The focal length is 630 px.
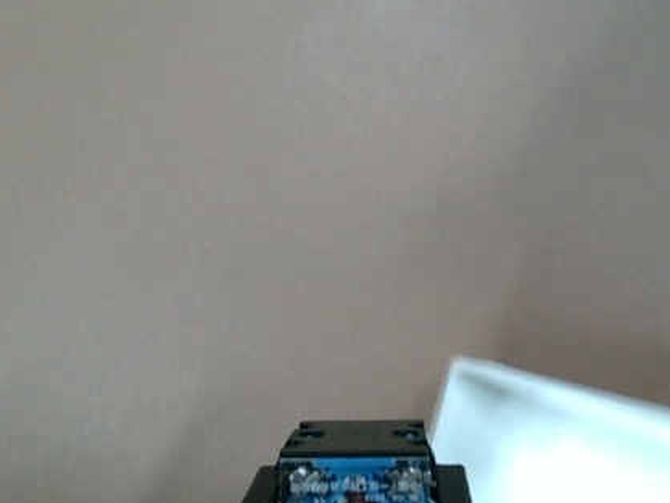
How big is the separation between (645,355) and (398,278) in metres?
0.130

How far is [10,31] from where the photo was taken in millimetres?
298

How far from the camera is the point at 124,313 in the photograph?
0.995ft

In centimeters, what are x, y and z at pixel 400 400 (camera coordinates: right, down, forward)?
(3.2, 7.3, 30.1)

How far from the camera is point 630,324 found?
0.294 metres

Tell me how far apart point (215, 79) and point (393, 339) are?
0.147 m

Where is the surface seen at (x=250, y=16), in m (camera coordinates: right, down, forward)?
(-0.038, -0.107, 0.294)

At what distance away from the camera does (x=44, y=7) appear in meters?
0.297

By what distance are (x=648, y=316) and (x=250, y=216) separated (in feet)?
0.657

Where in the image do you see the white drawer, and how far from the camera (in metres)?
(607, 502), 0.282 metres

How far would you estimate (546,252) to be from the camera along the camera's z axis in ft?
0.963

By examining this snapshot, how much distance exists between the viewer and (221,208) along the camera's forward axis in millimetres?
299

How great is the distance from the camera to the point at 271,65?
0.294 meters

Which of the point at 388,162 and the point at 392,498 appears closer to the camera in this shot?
the point at 392,498

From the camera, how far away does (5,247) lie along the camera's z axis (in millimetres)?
304

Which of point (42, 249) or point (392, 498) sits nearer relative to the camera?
point (392, 498)

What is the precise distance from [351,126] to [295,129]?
0.086 feet
